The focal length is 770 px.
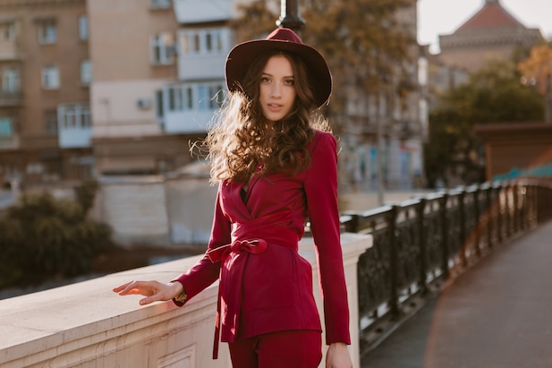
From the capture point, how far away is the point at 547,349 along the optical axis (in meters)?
5.89

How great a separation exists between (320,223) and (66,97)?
1589 inches

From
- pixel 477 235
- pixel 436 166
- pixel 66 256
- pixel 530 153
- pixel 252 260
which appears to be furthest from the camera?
pixel 436 166

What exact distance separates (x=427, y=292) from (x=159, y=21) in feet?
103

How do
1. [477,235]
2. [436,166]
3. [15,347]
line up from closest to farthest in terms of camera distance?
1. [15,347]
2. [477,235]
3. [436,166]

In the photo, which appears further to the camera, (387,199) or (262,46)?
(387,199)

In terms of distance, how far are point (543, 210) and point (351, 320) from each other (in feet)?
59.1

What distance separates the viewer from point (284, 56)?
2.67 m

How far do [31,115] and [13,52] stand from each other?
343cm

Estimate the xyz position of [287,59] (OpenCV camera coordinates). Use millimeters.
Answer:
(40, -430, 2663)

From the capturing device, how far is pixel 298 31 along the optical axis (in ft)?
17.3

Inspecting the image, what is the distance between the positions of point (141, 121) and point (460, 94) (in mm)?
27869

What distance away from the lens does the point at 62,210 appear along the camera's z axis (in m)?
31.1

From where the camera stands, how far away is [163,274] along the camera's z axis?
337 centimetres

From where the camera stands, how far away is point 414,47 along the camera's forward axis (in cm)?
4652

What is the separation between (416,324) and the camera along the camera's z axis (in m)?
6.94

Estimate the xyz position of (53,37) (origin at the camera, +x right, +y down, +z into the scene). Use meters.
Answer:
(-11.85, -7.81, 40.93)

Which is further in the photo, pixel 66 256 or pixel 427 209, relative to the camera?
pixel 66 256

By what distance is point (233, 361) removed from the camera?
254 cm

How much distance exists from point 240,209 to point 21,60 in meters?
41.8

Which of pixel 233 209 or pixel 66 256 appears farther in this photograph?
pixel 66 256

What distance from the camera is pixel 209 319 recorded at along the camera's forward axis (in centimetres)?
321

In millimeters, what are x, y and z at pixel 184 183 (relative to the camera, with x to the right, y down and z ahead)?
(-3688, -36, 31087)
